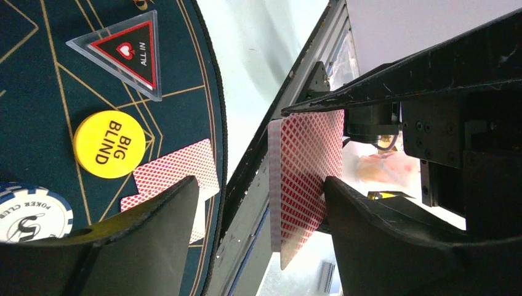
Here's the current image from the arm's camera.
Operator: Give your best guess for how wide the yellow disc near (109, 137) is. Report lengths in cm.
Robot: 4.9 centimetres.
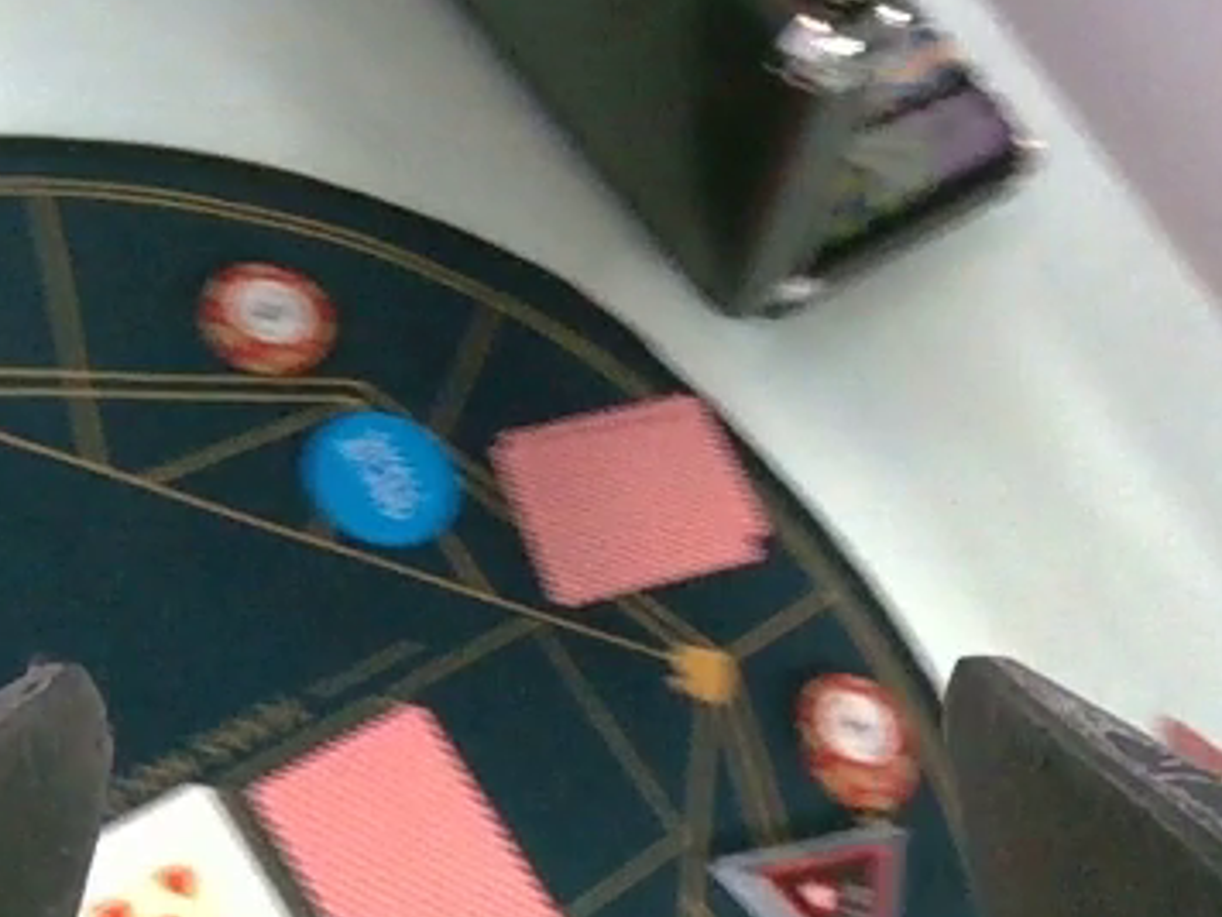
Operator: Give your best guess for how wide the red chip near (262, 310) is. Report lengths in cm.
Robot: 4.8 centimetres.
